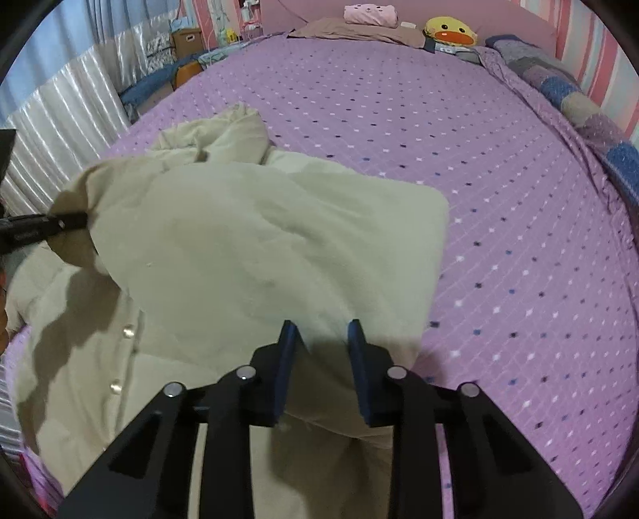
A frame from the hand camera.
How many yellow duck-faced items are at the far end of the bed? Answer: There is one yellow duck-faced item.
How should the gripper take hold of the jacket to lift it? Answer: Pinch a fold of fabric gently
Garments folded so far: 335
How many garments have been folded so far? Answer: 335 garments
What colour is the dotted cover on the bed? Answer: The dotted cover is purple.
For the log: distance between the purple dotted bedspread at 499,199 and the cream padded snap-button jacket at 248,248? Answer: roughly 345 millimetres
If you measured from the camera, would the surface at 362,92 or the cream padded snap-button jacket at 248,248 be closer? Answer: the cream padded snap-button jacket at 248,248
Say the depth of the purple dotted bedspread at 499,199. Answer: roughly 281 millimetres
